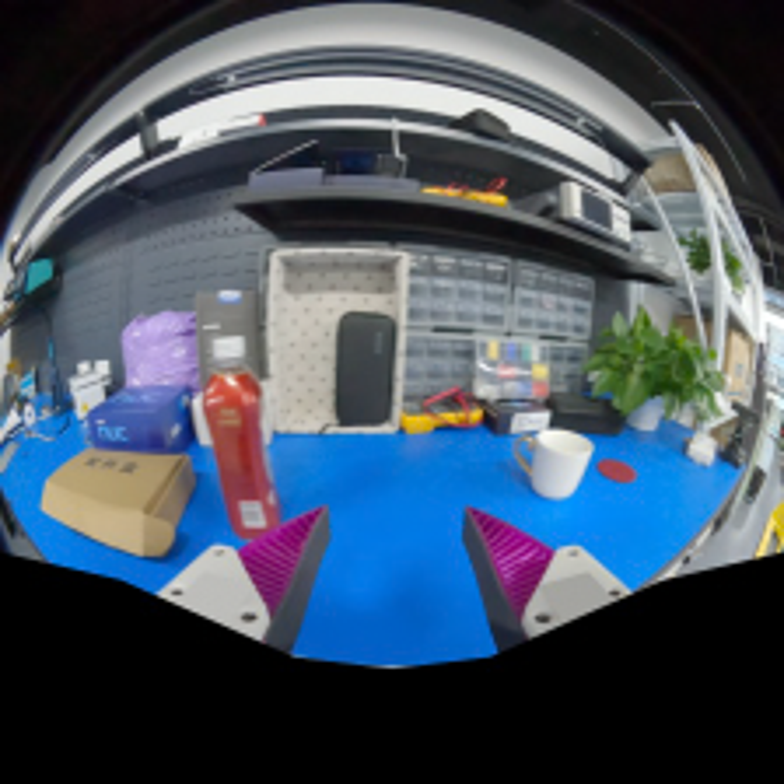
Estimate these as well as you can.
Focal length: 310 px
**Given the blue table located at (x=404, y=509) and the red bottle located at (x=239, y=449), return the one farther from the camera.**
blue table

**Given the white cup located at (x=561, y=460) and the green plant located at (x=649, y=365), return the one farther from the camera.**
green plant

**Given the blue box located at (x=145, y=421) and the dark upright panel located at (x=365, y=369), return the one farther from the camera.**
dark upright panel

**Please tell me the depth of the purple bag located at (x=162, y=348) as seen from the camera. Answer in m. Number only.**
0.50

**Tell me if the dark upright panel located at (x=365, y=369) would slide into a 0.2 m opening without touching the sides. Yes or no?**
yes

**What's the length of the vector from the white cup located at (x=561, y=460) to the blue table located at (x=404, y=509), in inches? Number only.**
9

